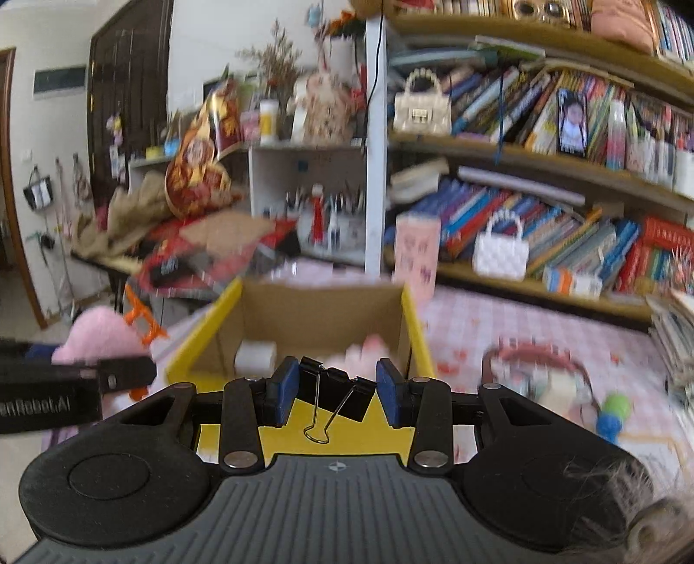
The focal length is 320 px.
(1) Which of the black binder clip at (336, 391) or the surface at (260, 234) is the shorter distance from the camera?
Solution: black binder clip at (336, 391)
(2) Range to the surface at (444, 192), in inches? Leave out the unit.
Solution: 28.2
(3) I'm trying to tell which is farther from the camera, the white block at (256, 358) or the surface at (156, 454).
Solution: white block at (256, 358)
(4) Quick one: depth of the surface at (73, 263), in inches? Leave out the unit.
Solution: 76.4
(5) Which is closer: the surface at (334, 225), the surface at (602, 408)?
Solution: surface at (602, 408)
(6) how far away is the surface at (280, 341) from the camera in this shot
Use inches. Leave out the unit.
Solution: 19.0
